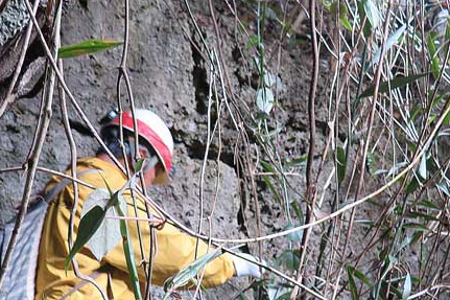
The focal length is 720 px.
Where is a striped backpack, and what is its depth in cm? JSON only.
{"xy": [9, 295], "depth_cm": 211.5}
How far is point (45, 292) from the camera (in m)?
2.12
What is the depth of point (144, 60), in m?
3.38
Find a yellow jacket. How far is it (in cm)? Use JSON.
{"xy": [111, 262], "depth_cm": 225.9}
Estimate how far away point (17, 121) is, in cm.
297.1
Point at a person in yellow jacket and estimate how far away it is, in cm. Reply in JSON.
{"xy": [108, 272], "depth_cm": 235.2}
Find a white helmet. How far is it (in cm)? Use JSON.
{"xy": [150, 136], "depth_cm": 257.1}
